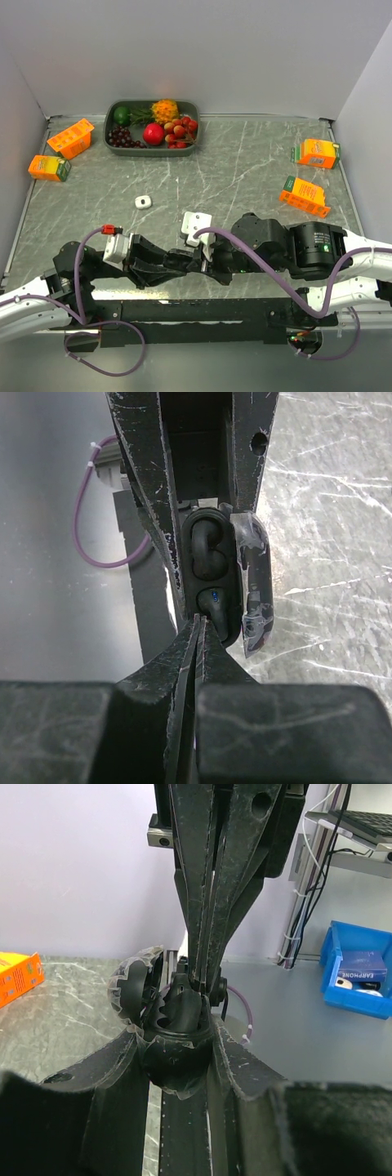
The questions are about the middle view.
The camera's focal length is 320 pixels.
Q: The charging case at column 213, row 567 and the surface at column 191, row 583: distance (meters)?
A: Approximately 0.014 meters.
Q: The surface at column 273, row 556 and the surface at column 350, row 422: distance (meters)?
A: Approximately 0.256 meters.
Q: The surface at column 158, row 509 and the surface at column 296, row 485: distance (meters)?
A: Approximately 0.401 meters.
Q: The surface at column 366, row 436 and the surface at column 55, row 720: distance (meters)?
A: Approximately 0.596 meters.
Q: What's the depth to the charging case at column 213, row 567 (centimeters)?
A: Approximately 14.7 centimeters.
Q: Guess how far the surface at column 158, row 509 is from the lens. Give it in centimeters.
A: Approximately 14.6 centimeters.
